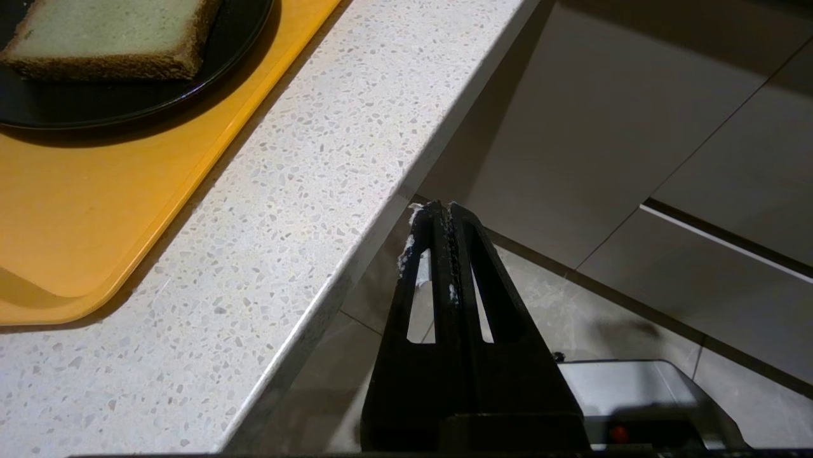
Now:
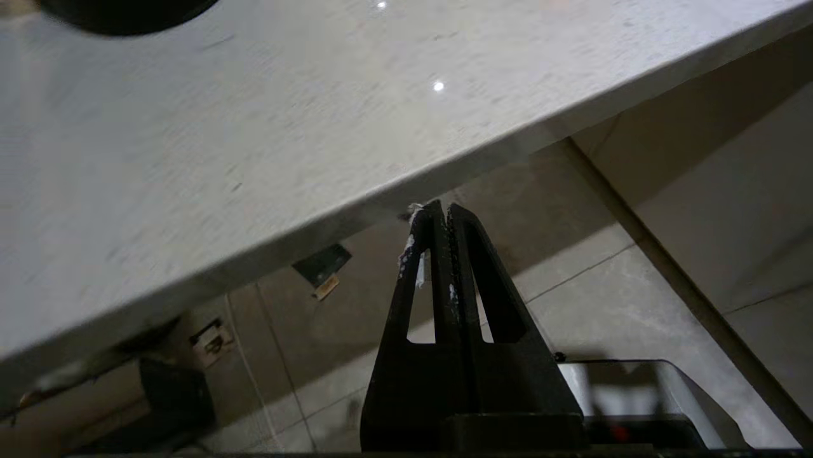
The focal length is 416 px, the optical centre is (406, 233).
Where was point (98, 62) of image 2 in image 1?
out of view
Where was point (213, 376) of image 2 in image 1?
out of view
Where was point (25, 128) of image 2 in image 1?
out of view
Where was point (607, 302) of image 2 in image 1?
[544, 294]
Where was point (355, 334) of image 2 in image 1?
[300, 385]
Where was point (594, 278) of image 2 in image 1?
[528, 273]
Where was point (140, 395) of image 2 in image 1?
out of view
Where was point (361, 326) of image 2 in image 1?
[305, 374]
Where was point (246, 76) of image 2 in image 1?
out of view
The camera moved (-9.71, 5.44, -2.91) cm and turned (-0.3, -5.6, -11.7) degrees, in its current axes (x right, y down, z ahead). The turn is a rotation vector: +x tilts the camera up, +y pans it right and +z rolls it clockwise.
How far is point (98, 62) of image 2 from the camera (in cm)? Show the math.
In image 1: out of view, so can't triangulate
Estimated depth ≈ 26.4 cm
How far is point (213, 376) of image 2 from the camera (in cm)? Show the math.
In image 1: out of view, so can't triangulate
Estimated depth ≈ 103.0 cm
